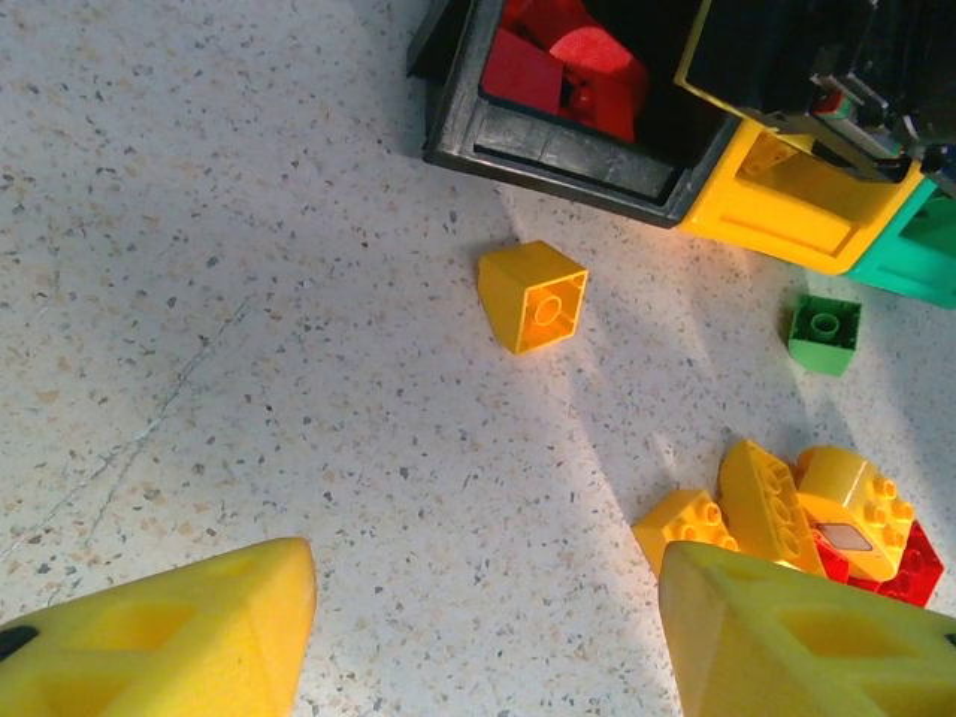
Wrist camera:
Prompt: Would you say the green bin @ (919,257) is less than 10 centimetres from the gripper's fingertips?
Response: No.

